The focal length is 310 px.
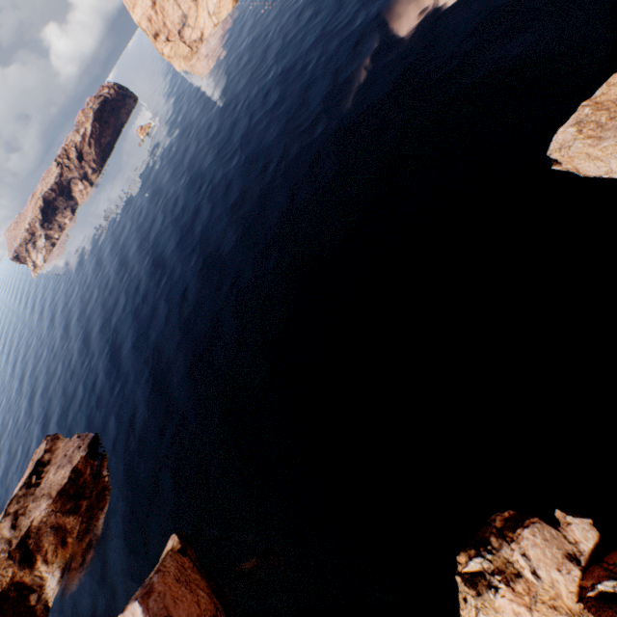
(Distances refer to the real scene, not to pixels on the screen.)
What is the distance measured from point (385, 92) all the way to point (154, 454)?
5309 cm

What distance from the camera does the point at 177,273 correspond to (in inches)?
2127

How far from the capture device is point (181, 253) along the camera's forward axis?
184 feet

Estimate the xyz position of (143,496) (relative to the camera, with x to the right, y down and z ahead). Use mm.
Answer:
(-20248, 22964, 37781)

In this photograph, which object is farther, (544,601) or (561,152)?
(561,152)

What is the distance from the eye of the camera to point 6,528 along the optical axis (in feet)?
141

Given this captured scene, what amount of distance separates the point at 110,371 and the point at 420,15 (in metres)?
71.6

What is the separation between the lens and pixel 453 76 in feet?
102

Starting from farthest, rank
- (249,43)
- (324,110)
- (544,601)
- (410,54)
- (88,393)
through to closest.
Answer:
(249,43) > (88,393) > (324,110) > (410,54) > (544,601)

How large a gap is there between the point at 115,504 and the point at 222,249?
124 ft

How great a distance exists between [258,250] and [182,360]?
18.7m

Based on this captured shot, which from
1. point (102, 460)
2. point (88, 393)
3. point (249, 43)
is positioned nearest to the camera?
point (102, 460)

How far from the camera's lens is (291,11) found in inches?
2579

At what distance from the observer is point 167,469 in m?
36.8

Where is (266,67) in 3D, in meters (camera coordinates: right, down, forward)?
(-8.56, -49.32, 63.00)

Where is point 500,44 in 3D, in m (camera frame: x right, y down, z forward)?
(18.09, -24.80, 29.02)

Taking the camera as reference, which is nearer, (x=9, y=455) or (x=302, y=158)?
(x=302, y=158)

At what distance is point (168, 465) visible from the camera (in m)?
36.9

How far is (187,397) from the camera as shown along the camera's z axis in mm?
39375

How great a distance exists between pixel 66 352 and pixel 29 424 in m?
18.6

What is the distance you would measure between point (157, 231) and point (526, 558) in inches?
2927

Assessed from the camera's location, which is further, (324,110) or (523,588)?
(324,110)

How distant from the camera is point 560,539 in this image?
15.5 metres
